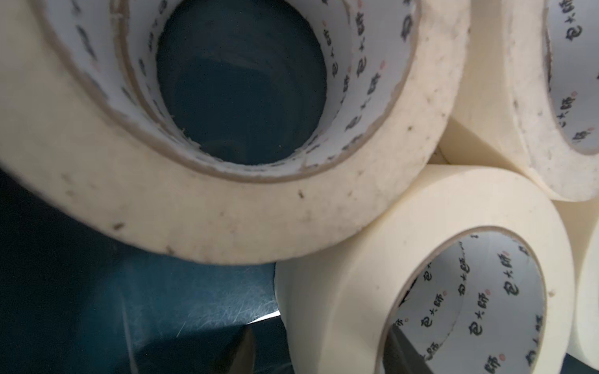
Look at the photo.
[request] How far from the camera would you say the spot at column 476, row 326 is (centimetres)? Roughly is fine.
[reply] Depth: 12 cm.
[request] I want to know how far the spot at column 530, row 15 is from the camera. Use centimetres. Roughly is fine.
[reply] Close to 8 cm.
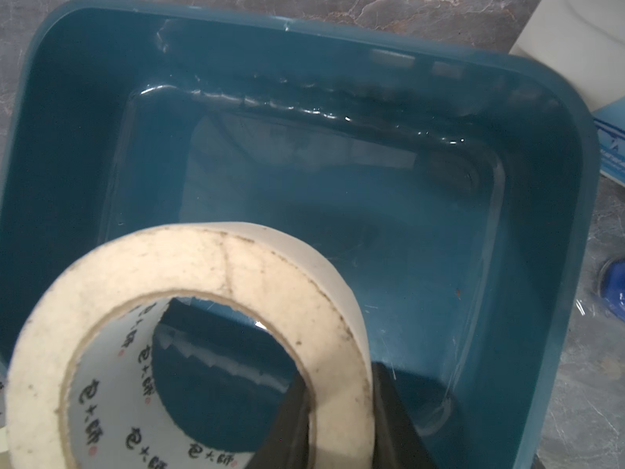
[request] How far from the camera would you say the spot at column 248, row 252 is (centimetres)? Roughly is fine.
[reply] Depth: 8 cm.
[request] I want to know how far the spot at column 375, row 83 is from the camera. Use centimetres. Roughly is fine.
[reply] Close to 16 cm.
